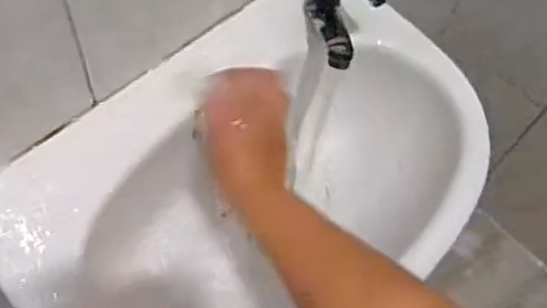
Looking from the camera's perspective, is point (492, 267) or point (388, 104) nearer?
point (388, 104)

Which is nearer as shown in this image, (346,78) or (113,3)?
(113,3)

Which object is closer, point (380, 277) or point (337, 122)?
point (380, 277)

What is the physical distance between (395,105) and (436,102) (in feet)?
0.136

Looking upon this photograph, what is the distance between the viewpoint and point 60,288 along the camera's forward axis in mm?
470

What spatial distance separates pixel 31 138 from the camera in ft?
1.662

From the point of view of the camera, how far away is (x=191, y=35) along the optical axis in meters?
0.561

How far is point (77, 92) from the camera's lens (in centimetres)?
50.2

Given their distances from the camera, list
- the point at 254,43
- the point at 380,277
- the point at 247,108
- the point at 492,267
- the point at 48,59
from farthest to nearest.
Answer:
1. the point at 492,267
2. the point at 254,43
3. the point at 247,108
4. the point at 48,59
5. the point at 380,277

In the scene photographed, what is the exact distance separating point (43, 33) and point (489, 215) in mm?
1157

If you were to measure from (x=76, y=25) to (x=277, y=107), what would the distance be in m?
0.176

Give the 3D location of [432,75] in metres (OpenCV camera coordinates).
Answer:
(0.149, -0.073, 0.582)

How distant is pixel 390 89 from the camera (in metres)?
0.603

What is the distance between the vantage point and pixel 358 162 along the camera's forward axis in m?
0.628

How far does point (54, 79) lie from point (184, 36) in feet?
0.433

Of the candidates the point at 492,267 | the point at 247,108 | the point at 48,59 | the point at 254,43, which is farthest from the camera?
the point at 492,267

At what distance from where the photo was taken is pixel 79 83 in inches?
19.47

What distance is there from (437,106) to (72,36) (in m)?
0.334

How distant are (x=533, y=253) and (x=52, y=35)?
1150 mm

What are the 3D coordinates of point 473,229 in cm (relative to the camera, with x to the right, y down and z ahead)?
(45.2, 17.1, 139.1)

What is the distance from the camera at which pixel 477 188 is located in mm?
540

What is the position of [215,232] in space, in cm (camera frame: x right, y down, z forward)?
(-5.9, 8.1, 62.2)

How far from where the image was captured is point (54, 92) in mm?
485
